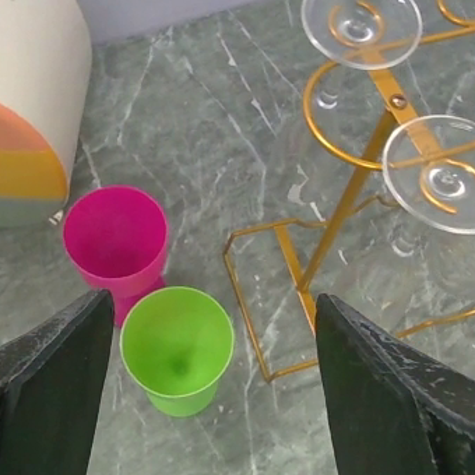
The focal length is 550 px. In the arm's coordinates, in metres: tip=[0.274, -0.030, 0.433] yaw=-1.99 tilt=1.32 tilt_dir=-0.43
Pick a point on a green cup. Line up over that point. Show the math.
Green cup: at (178, 348)
Going straight down, the gripper lands at: (199, 439)
Gap right in the picture: about -0.022 m
Gap up in the picture: about 0.072 m
Picture right, in the arm's axes = (cos(yaw), sin(yaw)) = (cos(-1.99), sin(-1.99)) = (-0.407, -0.913)
Picture up, in the arm's axes = (-sin(yaw), cos(yaw)) = (0.913, -0.407)
Move = gap right * picture right + gap up * picture up = -0.022 * (-0.407, -0.913) + 0.072 * (0.913, -0.407) = (0.075, -0.009) m
New position = tip + move = (0.274, -0.030) + (0.075, -0.009) = (0.349, -0.039) m
Length of the move = sqrt(0.075^2 + (-0.009)^2) = 0.076 m
Lined up to begin with (within 0.02 m)? 0.076 >= 0.02, so no
